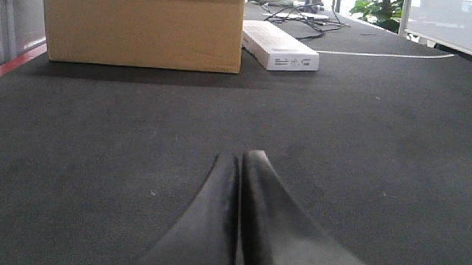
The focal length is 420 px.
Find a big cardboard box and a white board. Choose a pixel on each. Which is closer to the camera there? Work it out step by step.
Big cardboard box: pixel (126, 13), depth ≈ 94.6 cm
White board: pixel (468, 9), depth ≈ 142.4 cm
Depths: 94.6 < 142.4
Answer: big cardboard box
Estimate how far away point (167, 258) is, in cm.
6.8
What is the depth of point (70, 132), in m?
0.625
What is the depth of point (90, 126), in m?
0.648
